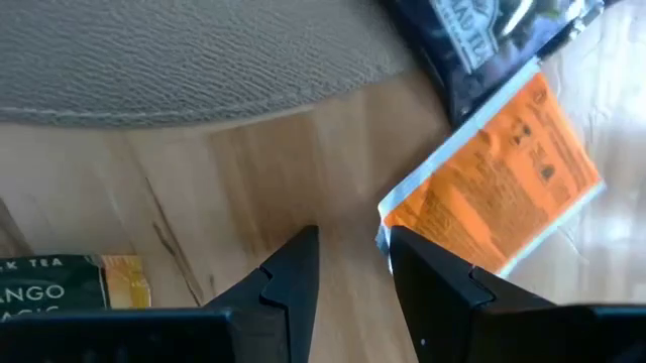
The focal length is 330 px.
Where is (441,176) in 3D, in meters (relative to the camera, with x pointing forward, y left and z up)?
(0.111, -0.038, 0.002)

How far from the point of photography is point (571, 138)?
4.69 inches

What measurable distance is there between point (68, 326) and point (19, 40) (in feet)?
0.270

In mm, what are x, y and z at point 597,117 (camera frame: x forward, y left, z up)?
(122, -101, 25)

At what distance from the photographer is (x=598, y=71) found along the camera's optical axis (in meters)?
0.116

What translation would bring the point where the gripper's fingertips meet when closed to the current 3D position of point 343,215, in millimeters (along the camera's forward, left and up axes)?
(2, 6, 7)

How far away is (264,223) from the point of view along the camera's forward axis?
0.348 ft

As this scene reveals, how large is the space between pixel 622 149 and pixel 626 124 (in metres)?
0.011

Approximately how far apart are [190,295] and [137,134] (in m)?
0.054

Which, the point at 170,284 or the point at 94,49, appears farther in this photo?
the point at 170,284

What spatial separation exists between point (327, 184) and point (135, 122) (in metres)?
0.058

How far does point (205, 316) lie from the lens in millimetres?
34

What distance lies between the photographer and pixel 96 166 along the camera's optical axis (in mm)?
91

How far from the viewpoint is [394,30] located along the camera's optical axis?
9.6 centimetres

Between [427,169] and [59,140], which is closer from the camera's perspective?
[59,140]

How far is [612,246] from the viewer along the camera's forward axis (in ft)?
0.474

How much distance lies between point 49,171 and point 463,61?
0.122 m

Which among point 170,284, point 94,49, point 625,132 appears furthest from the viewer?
point 625,132

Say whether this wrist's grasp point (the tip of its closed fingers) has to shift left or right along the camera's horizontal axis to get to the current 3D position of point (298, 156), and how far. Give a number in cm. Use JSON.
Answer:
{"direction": "left", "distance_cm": 2.0}

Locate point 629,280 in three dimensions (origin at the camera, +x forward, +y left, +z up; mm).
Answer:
(153, -142, -46)

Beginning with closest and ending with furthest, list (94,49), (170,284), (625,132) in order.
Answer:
(94,49) → (170,284) → (625,132)

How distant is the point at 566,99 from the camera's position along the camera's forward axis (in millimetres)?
118

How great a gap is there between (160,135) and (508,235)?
0.124 m

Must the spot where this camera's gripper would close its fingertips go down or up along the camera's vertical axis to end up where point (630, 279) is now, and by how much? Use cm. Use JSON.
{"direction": "down", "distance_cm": 2.7}

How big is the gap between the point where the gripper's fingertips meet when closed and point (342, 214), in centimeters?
1.0

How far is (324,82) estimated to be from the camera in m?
0.098
